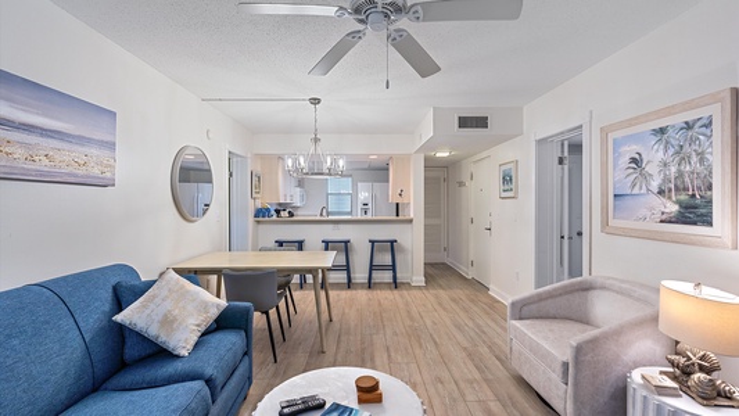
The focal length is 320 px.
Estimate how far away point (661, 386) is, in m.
1.480
